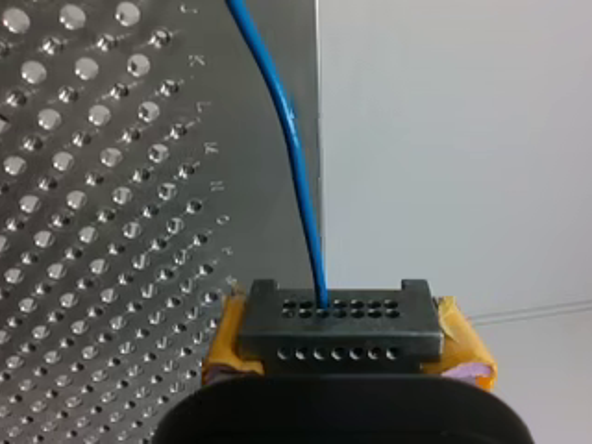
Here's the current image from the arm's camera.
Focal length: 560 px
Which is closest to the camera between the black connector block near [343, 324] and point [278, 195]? The black connector block near [343, 324]
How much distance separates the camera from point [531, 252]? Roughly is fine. 47 inches
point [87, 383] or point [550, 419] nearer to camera Point [87, 383]
